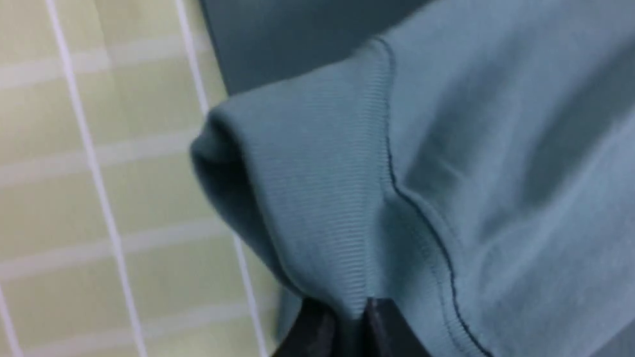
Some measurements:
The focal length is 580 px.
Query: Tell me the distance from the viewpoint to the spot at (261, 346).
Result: About 24.1 cm.
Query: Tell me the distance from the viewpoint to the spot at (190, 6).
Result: About 22.3 cm.
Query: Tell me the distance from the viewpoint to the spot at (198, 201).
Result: About 23.1 cm.
